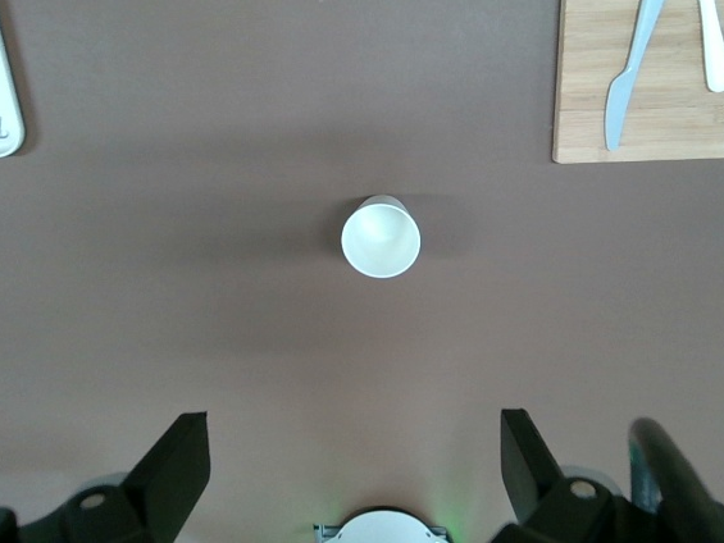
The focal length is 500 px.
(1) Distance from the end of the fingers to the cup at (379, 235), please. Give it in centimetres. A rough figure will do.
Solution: 38 centimetres
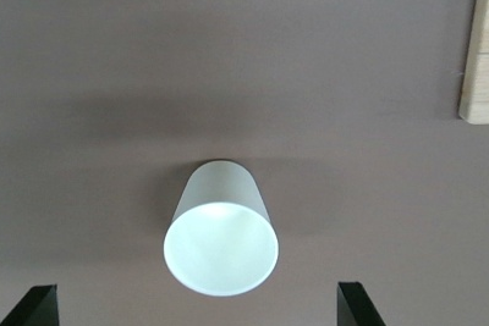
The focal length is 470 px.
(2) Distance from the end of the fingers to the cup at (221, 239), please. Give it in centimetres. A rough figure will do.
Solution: 20 centimetres
